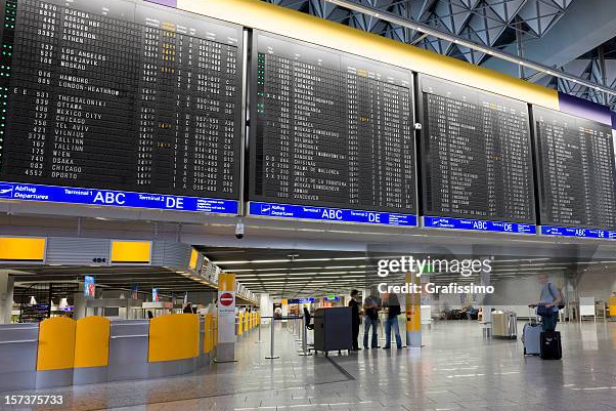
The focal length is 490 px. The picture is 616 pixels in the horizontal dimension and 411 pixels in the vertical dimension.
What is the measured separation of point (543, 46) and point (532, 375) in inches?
406

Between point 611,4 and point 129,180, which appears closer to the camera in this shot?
point 129,180

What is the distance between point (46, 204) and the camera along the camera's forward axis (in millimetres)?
6507

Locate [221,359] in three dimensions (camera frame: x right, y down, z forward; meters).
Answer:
(-1.68, 2.99, 9.60)

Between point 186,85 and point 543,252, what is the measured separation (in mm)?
10198

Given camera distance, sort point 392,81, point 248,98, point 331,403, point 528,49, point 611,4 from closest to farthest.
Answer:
point 331,403 → point 248,98 → point 392,81 → point 611,4 → point 528,49

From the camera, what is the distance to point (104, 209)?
7338mm

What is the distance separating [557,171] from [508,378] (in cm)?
609

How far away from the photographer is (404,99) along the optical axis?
9.27 m

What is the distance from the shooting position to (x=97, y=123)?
6684 millimetres

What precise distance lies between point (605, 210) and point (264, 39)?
28.0 feet

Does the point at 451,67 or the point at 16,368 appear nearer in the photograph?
the point at 16,368

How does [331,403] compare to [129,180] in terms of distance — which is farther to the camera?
[129,180]

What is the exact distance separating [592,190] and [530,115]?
89.0 inches

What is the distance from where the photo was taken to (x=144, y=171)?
688cm

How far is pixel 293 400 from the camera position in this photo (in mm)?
5014

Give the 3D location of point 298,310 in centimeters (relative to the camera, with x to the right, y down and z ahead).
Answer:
(-102, 1096, 5179)

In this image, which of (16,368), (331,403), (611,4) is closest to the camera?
(331,403)

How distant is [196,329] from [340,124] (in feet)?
13.9

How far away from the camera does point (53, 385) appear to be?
6.51 metres

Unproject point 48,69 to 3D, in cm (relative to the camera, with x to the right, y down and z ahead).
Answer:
(-344, -181, 654)

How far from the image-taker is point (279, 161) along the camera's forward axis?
25.4ft

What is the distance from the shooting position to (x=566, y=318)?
74.4ft
